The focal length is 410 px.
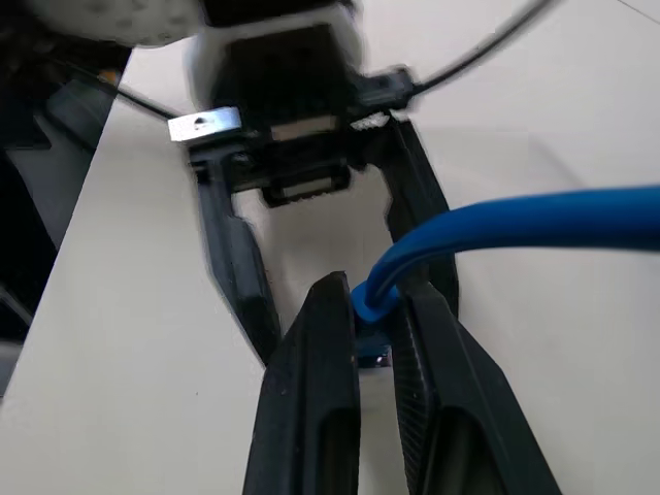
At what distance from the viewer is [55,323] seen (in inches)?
6.66

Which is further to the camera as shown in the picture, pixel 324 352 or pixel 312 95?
pixel 312 95

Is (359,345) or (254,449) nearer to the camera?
(254,449)

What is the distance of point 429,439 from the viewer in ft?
0.201

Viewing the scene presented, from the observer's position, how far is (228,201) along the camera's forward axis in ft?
0.401

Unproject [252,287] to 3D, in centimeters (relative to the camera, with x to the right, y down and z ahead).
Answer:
(-1.9, 1.1, 11.0)

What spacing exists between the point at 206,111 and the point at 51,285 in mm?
117

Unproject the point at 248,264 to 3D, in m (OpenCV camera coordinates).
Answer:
(-0.021, 0.005, 0.113)

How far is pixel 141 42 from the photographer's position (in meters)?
0.169

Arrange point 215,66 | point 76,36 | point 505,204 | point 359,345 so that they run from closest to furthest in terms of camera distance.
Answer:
point 505,204 → point 359,345 → point 215,66 → point 76,36

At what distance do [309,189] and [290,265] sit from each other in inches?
1.45

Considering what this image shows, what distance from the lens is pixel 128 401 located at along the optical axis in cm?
14.6

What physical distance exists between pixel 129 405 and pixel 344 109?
0.416 ft

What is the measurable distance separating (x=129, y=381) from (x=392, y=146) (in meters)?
0.128

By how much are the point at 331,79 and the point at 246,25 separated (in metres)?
0.028

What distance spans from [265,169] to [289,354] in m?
0.081

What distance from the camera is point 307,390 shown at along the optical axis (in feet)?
0.198

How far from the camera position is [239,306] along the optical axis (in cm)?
10.8

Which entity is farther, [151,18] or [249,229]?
[151,18]

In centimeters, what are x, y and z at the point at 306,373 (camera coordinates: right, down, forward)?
(-0.3, 2.0, 6.3)

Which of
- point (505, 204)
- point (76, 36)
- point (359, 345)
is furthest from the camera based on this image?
point (76, 36)

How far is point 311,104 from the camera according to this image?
4.78 inches

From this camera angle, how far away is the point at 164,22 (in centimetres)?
15.9
